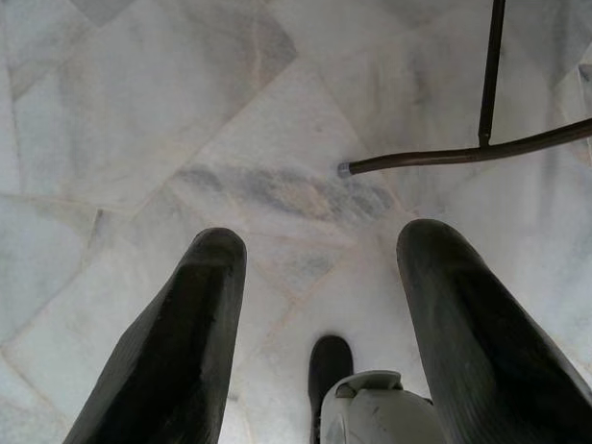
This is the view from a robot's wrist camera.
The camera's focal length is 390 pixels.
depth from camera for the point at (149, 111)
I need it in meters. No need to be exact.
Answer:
0.71 meters.
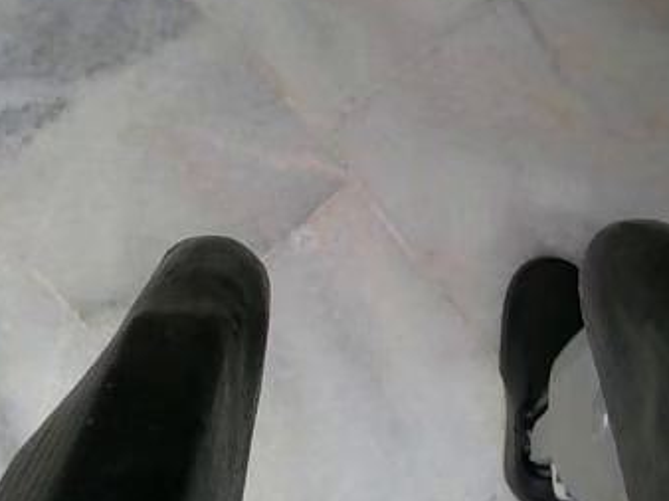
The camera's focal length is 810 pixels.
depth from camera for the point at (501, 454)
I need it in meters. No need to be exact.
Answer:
0.63 meters.
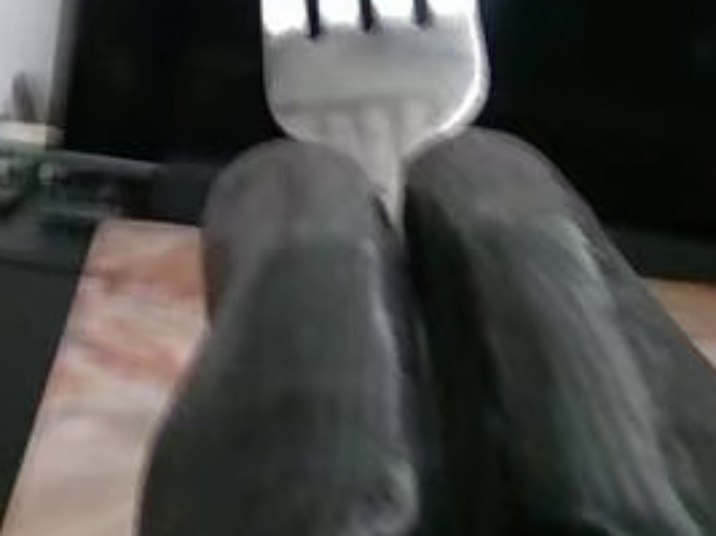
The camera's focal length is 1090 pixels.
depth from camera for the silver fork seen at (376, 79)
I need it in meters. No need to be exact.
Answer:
0.12 meters.
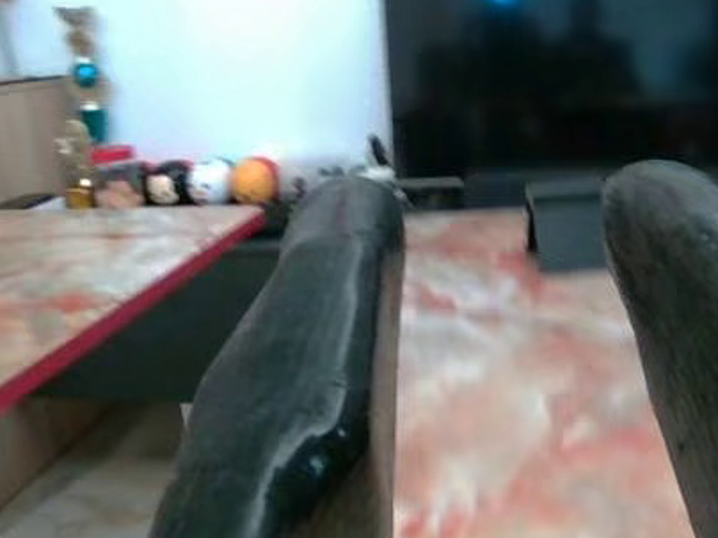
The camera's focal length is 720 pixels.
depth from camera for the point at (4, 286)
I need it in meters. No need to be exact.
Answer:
0.76 meters.
